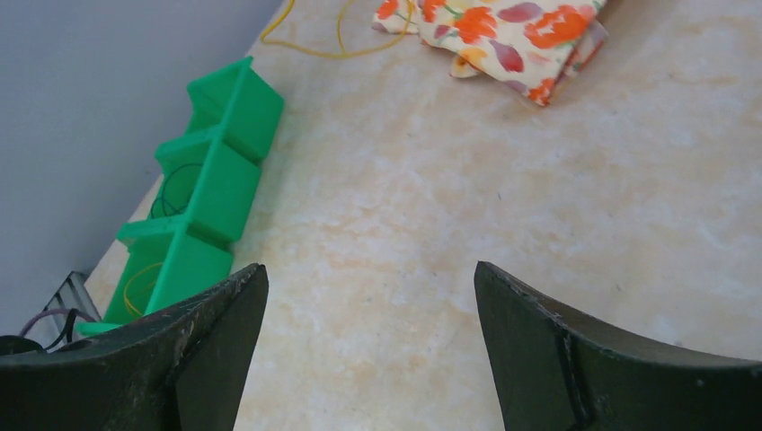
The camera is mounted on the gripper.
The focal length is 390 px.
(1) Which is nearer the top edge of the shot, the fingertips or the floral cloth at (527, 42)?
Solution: The floral cloth at (527, 42) is closer to the top edge than the fingertips.
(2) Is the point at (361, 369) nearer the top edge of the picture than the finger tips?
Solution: No.
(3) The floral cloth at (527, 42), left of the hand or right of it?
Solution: For the floral cloth at (527, 42), it's right.
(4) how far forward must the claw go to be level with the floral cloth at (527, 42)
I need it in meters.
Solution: Estimated 0.239 m.
